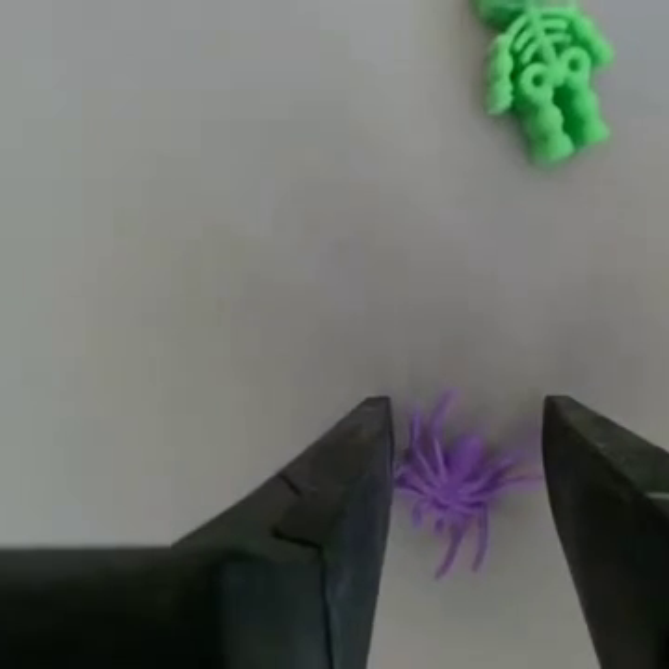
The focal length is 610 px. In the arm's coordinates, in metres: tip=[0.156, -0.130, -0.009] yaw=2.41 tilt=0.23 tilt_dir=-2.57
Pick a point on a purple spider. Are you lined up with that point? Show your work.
Purple spider: at (456, 482)
Where the gripper would land: (462, 432)
Gap right in the image ≈ -0.001 m
Gap up in the image ≈ -0.009 m
Image right, in the arm's axes = (cos(yaw), sin(yaw)) = (cos(2.41), sin(2.41)) = (-0.744, 0.668)
Image up, in the arm's axes = (-sin(yaw), cos(yaw)) = (-0.668, -0.744)
Move = gap right × image right + gap up × image up = -0.001 × (-0.744, 0.668) + (-0.009) × (-0.668, -0.744) = (0.007, 0.006) m
New position = tip + move = (0.156, -0.130) + (0.007, 0.006) = (0.163, -0.124) m
Length of the move = √(0.007² + 0.006²) = 0.009 m
Lined up (within 0.02 m)? 0.009 < 0.02, so yes
